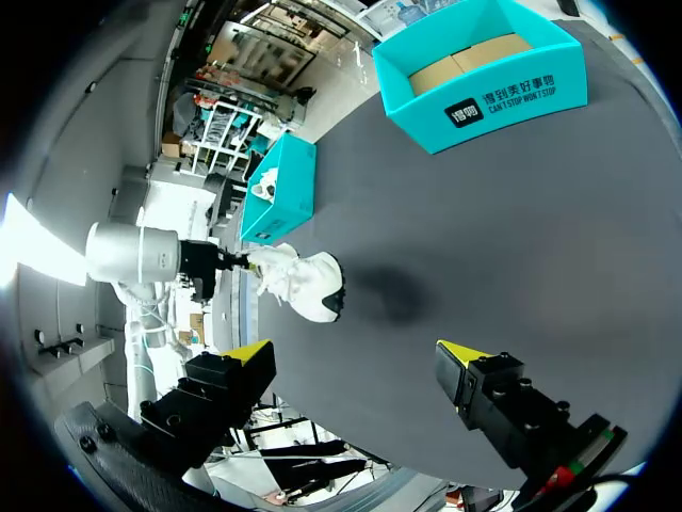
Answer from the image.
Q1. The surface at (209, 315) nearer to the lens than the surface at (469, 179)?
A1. no

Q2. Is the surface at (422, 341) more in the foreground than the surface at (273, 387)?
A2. yes

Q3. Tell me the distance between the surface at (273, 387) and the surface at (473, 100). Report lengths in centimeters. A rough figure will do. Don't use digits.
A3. one hundred eleven centimetres

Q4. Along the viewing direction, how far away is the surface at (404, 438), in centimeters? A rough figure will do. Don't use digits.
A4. thirty-five centimetres

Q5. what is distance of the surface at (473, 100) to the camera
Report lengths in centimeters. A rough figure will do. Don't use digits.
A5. twenty-four centimetres

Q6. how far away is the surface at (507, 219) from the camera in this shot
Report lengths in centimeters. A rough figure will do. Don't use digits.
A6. twenty-eight centimetres

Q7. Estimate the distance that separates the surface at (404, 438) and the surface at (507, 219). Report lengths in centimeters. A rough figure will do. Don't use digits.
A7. forty-six centimetres

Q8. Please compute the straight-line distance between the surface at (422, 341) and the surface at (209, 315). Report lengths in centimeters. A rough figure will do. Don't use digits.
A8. four hundred seventy-five centimetres

